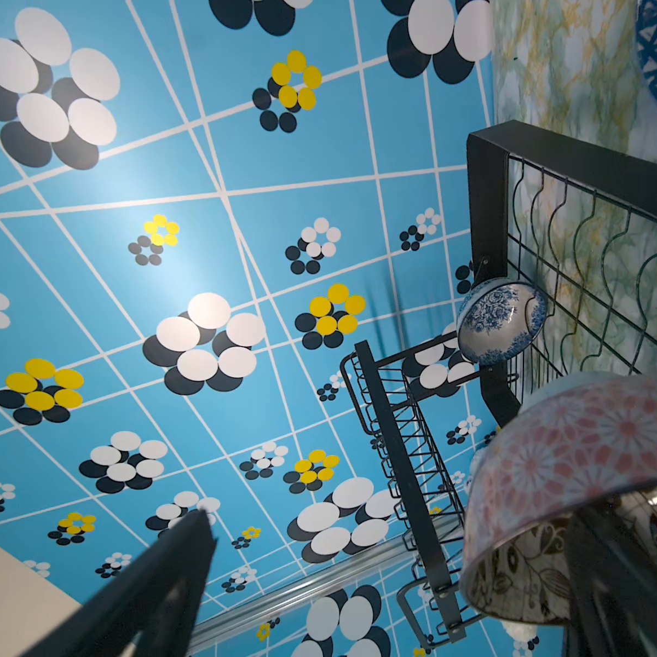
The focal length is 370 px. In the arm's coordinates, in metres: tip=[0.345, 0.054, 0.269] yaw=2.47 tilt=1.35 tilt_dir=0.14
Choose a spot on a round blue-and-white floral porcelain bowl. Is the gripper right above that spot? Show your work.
Round blue-and-white floral porcelain bowl: at (501, 318)
Where the gripper would land: (379, 531)
Gap right in the image ≈ -0.117 m (measured in the arm's xy plane; from this camera angle, the point appears right of the landing spot)
Gap up in the image ≈ -0.343 m (measured in the arm's xy plane; from this camera angle, the point appears above the landing spot)
Image right, in the arm's axes = (cos(yaw), sin(yaw)) = (cos(2.47), sin(2.47)) = (-0.783, 0.622)
Image up, in the arm's axes = (-sin(yaw), cos(yaw)) = (-0.622, -0.783)
Move = gap right * image right + gap up * image up = -0.117 * (-0.783, 0.622) + (-0.343) * (-0.622, -0.783) = (0.305, 0.196) m
Target = tip + move = (0.345, 0.054) + (0.305, 0.196) = (0.650, 0.250) m
Distance to move = sqrt(0.305^2 + 0.196^2) = 0.363 m
Lined up (within 0.02 m)? 0.363 >= 0.02, so no
